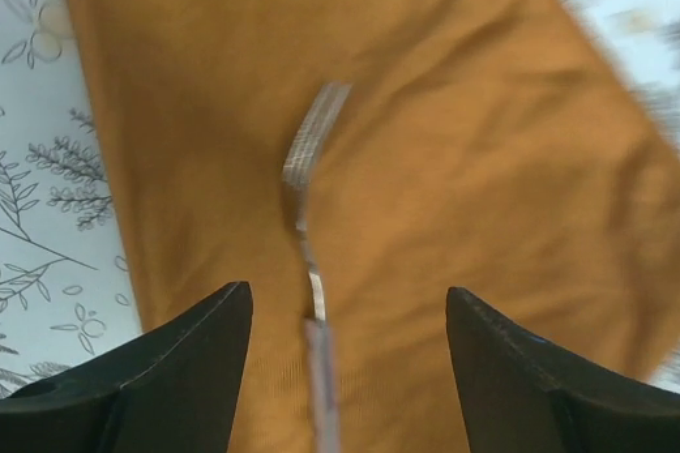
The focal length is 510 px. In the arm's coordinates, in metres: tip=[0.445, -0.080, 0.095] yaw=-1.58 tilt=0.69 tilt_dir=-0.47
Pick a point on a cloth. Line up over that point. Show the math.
Cloth: at (490, 165)
Where the gripper would land: (290, 236)
Offset right in the image ≈ 0.092 m
Offset up in the image ≈ 0.027 m
Image right, in the arm's axes = (cos(yaw), sin(yaw)) = (cos(-1.58), sin(-1.58)) = (-0.009, -1.000)
Image up, in the arm's axes = (-sin(yaw), cos(yaw)) = (1.000, -0.009)
Move = offset right · image right + offset up · image up = 0.092 · (-0.009, -1.000) + 0.027 · (1.000, -0.009) = (0.026, -0.092) m
New position = tip + move = (0.445, -0.080) + (0.026, -0.092) = (0.471, -0.172) m
Distance to move = √(0.026² + (-0.092)²) = 0.096 m
Lined up already (within 0.02 m)? 0.096 ≥ 0.02, so no
